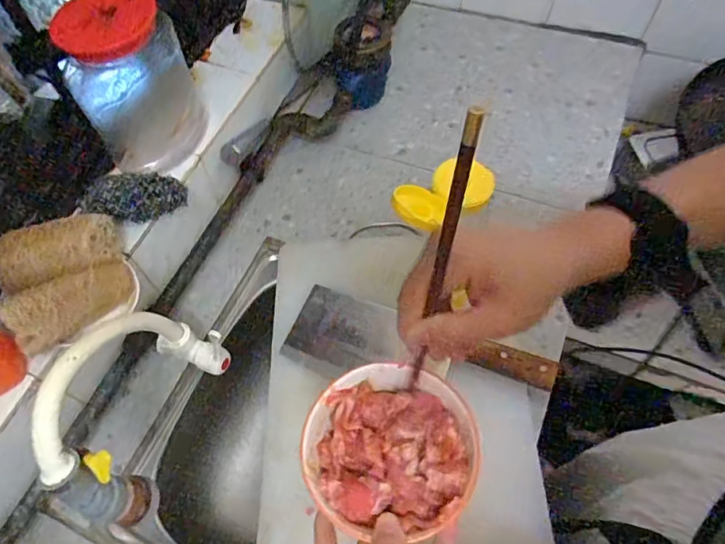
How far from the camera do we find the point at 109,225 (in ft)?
1.606

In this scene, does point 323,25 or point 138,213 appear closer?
point 138,213

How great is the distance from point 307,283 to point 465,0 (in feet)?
2.213

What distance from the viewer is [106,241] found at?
0.481 metres

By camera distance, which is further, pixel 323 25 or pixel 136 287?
pixel 323 25

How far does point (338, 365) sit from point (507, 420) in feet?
0.638

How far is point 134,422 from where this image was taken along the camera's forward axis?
22.00 inches

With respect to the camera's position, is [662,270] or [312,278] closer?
[662,270]

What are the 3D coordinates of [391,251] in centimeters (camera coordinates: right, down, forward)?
(3.5, -2.6, 64.4)

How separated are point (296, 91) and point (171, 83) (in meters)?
0.226

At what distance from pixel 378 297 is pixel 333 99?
1.029ft

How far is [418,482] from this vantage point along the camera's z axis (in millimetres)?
319

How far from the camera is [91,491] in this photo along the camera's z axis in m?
0.365

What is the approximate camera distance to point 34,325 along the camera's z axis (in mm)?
425

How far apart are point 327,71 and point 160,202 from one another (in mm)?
341

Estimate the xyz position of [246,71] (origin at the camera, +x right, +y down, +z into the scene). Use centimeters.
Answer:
(-15.7, -26.9, 67.2)

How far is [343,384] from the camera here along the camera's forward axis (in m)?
0.356

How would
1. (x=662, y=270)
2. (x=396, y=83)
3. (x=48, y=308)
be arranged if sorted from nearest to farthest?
(x=662, y=270) → (x=48, y=308) → (x=396, y=83)

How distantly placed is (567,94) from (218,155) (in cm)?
53.5

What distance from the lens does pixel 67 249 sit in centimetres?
44.6

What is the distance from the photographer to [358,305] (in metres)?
0.616

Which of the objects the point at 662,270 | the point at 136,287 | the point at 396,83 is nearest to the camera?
the point at 662,270

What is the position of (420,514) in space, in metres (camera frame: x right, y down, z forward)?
(0.035, 0.148, 0.315)
